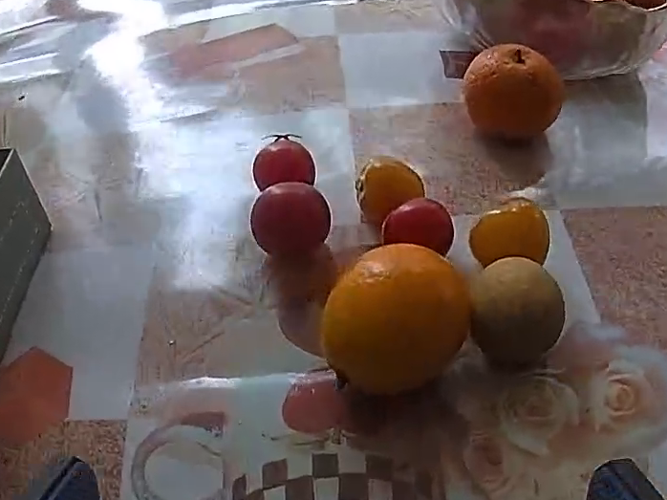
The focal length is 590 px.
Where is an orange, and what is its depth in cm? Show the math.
Pixel: (399, 313)
Opposite edges: (340, 375), (451, 264)
Span in the image = √((451 - 340)² + (375 - 264)²) = 157 px
True span ≈ 3.6 cm
Distance from the camera = focal length · true span / span in the image = 590 · 3.6 / 157 = 13.5 cm
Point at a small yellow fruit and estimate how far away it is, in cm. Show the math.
Pixel: (516, 227)
Opposite edges: (469, 234), (549, 229)
Span in the image = √((549 - 469)² + (234 - 229)²) = 80 px
True span ≈ 2.3 cm
Distance from the camera = focal length · true span / span in the image = 590 · 2.3 / 80 = 17.0 cm
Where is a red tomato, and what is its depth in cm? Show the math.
Pixel: (283, 162)
Opposite edges: (252, 164), (312, 157)
Span in the image = √((312 - 252)² + (164 - 157)²) = 60 px
True span ≈ 1.9 cm
Distance from the camera = focal length · true span / span in the image = 590 · 1.9 / 60 = 18.7 cm
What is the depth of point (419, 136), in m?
0.209
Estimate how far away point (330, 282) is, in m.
0.170
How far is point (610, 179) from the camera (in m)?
0.192
